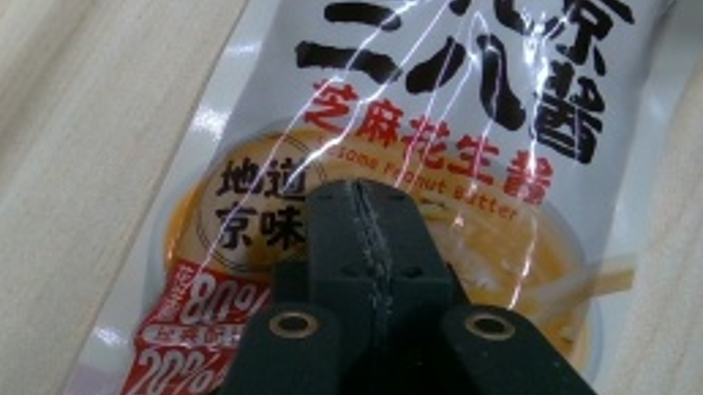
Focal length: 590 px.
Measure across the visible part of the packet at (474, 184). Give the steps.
Physical size ≈ 9.3 cm
Edge pixels: (204, 100), (641, 236)
Size in the image = sqrt((641 - 204)^2 + (236 - 100)^2) = 458 px
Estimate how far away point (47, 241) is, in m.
0.110
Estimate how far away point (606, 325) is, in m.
0.115
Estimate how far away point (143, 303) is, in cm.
10.9
